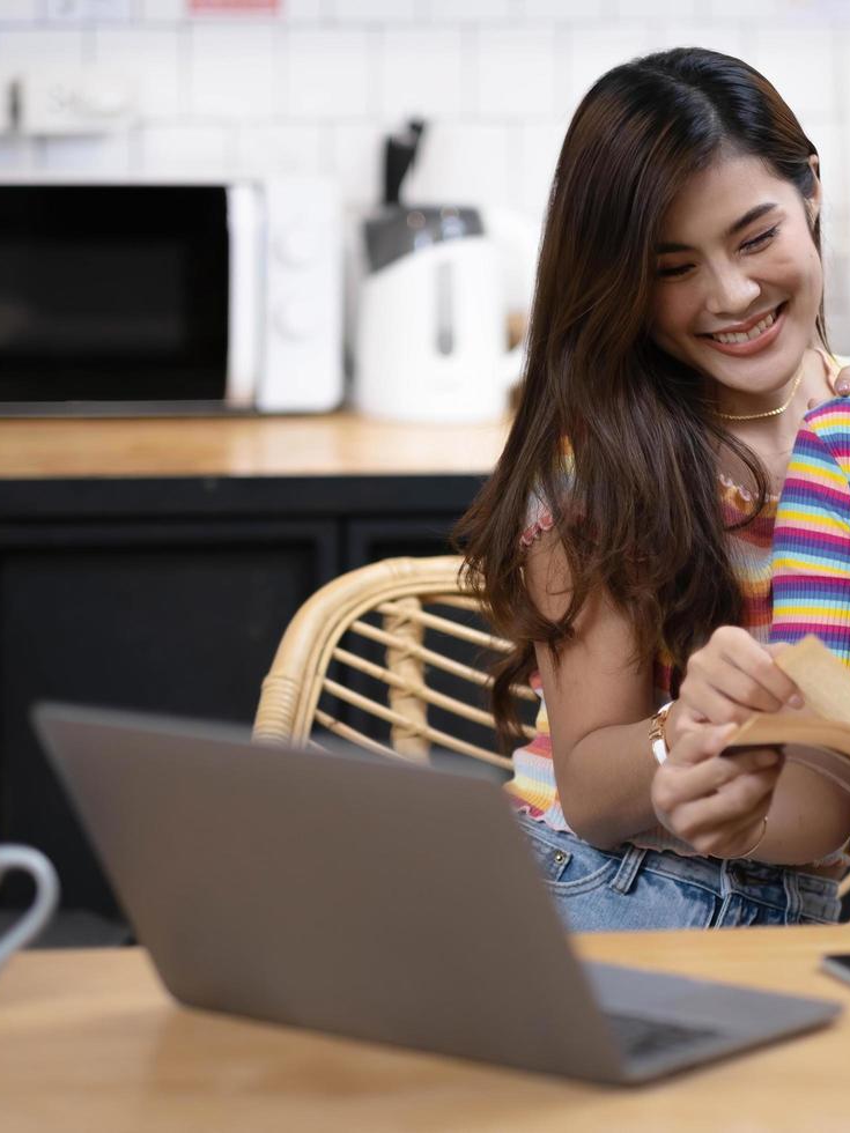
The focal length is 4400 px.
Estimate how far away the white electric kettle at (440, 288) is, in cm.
468.7
